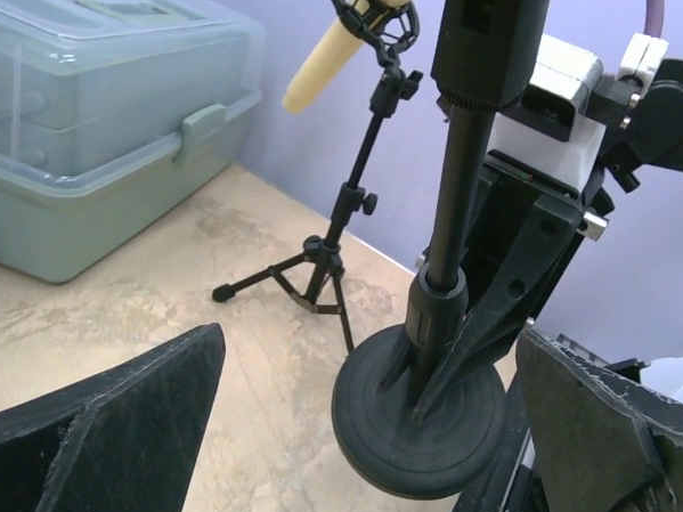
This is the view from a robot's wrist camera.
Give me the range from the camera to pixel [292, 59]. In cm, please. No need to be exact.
Roughly 76 centimeters
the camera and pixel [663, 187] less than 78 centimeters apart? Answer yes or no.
Yes
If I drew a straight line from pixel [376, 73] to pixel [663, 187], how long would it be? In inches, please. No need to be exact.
Roughly 16 inches
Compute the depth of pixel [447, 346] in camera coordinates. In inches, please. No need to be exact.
Roughly 9 inches
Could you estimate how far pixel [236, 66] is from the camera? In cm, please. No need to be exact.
Roughly 64 centimeters
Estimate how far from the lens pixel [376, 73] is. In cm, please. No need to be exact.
Roughly 69 centimeters
